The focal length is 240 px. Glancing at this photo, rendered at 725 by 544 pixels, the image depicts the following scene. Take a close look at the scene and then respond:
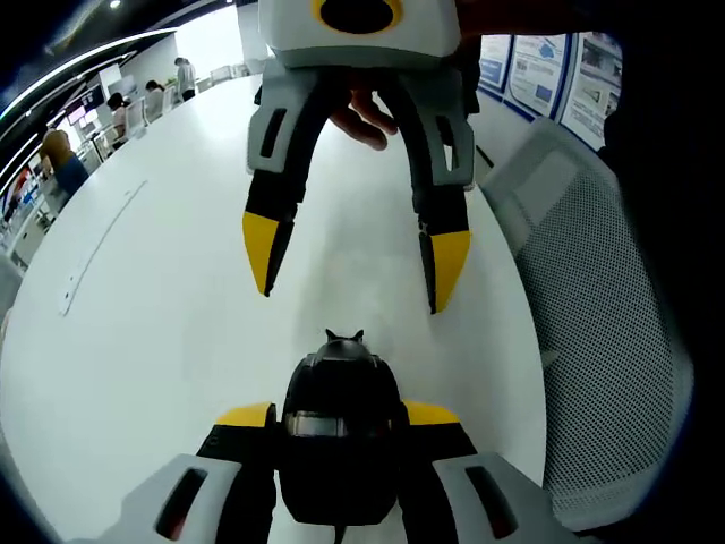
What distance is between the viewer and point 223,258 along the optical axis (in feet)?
0.679

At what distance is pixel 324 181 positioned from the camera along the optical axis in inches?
10.73

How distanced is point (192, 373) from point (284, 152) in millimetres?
167

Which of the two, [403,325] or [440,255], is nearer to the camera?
[440,255]

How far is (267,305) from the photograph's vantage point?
183 mm

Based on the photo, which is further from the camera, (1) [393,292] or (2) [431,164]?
(1) [393,292]

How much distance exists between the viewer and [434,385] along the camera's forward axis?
15.3 centimetres

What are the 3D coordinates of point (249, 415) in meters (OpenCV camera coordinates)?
(-0.042, 0.054, 0.085)

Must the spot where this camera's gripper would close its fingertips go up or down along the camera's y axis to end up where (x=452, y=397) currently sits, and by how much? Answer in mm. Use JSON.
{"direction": "down", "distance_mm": 21}

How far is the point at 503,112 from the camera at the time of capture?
4.335ft

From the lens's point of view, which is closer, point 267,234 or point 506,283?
point 267,234

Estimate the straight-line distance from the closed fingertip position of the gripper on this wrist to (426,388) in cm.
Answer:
6.4

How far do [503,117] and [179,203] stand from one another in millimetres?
2323

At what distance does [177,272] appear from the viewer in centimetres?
19.8

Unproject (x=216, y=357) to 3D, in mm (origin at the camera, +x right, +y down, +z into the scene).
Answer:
(-100, 54, 158)

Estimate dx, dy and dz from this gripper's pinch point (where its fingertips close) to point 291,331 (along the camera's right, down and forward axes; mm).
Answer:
(-45, -25, 57)

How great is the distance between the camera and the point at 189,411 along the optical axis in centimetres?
13.2

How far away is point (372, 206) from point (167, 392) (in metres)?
0.265

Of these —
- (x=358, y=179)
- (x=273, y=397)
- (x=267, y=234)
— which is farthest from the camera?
(x=358, y=179)

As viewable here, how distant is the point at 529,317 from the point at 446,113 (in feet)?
0.641

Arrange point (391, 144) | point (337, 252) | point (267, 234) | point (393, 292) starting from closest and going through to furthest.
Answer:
1. point (267, 234)
2. point (393, 292)
3. point (337, 252)
4. point (391, 144)

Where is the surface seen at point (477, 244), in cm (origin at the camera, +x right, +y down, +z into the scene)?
(13.7, -4.5, 22.7)

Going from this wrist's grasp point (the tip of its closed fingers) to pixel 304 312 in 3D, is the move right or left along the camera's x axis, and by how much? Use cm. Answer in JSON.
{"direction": "left", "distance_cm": 3.7}

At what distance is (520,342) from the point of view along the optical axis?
0.169 meters

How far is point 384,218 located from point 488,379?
0.180m

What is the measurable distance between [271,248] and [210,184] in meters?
0.253

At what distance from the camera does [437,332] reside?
0.175 metres
